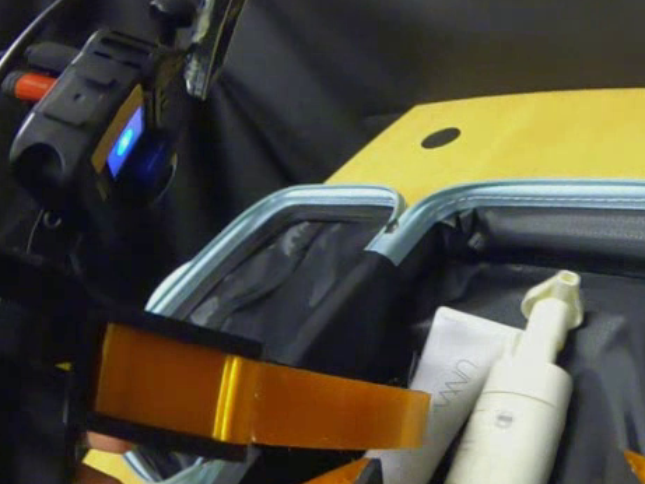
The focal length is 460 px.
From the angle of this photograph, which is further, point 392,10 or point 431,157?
point 392,10

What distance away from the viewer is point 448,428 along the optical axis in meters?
0.212

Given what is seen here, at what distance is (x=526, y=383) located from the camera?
0.625ft

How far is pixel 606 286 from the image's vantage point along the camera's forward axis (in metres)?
0.239

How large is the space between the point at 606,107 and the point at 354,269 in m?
0.430

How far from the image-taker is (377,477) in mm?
134

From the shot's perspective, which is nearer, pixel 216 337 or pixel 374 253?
pixel 216 337

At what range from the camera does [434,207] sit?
322mm

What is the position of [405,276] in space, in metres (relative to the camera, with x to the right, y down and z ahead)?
(0.055, 0.026, 0.296)

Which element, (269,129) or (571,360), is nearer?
(571,360)

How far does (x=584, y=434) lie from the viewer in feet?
0.584

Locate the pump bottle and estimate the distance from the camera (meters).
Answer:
(497, 462), 0.168 meters

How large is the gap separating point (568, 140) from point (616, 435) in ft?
1.255

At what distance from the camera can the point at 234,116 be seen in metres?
0.984

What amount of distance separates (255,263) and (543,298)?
11.11 inches

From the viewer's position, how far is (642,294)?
21.5cm

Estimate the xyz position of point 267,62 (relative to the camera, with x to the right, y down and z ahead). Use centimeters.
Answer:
(-14.6, -42.3, 89.0)

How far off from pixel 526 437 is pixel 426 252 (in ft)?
0.559

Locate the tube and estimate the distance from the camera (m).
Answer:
[448,392], 0.226 m
